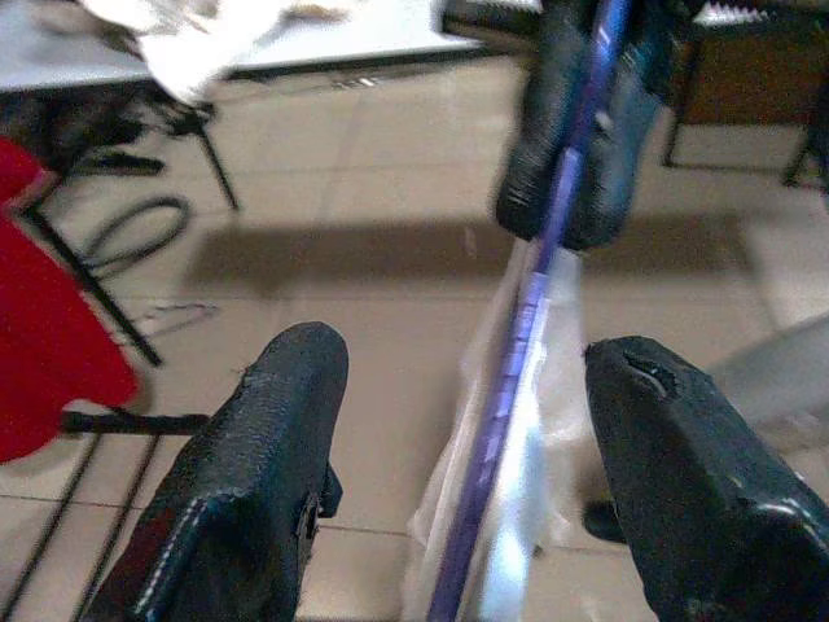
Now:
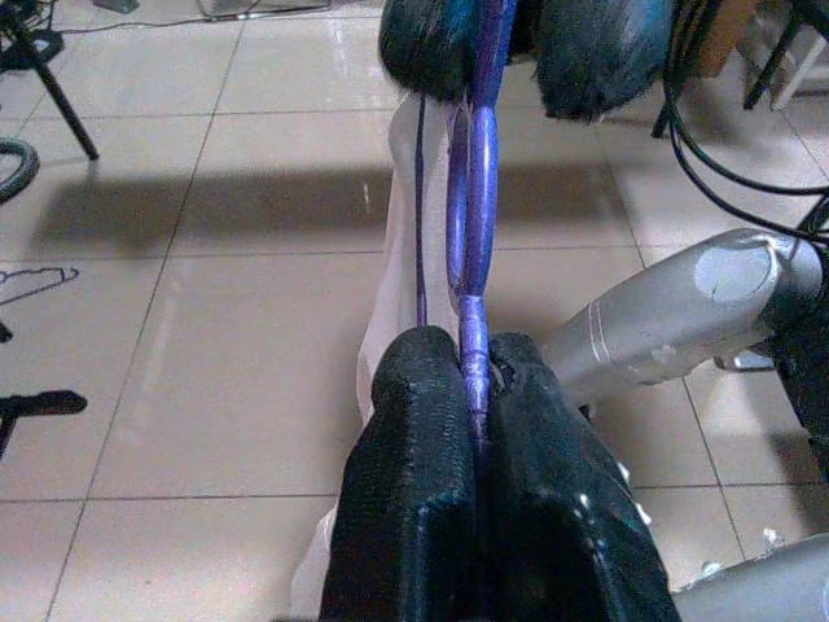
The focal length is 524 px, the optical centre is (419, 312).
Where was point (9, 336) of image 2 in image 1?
[159, 362]
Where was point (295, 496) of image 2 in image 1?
[399, 536]
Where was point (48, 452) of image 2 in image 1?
hidden
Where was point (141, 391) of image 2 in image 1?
hidden
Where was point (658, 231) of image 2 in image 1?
[788, 286]
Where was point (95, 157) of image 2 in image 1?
[237, 208]
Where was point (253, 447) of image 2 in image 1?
[361, 483]
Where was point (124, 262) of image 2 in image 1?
[255, 302]
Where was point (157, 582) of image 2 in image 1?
hidden
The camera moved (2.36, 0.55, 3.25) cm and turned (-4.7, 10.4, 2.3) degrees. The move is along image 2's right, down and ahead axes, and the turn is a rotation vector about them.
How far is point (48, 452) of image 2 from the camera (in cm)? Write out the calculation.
Same point in image 1: hidden, so can't triangulate
Depth by eye ≈ 93.7 cm
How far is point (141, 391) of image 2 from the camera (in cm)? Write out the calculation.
Same point in image 1: hidden, so can't triangulate
Depth by eye ≈ 99.8 cm
